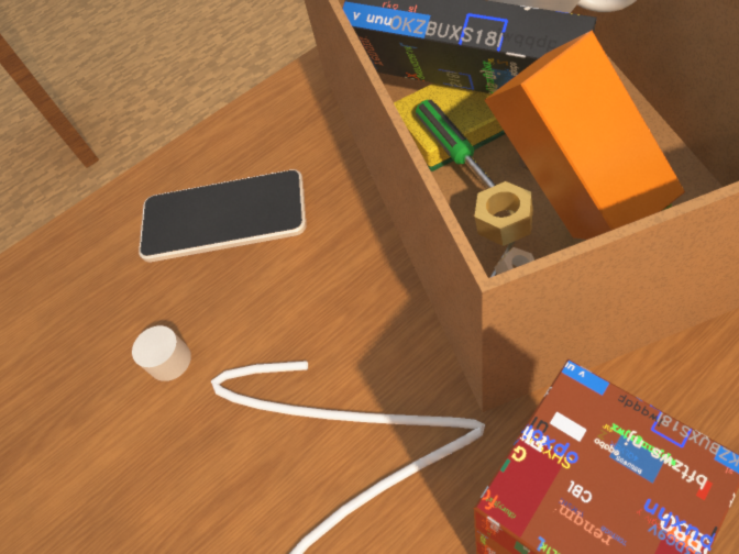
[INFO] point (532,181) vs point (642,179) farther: Point (532,181)
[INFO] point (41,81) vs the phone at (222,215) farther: Point (41,81)
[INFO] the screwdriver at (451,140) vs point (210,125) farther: Point (210,125)
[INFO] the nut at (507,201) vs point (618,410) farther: The nut at (507,201)
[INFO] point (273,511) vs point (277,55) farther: Point (277,55)
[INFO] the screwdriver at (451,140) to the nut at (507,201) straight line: 3.1 inches
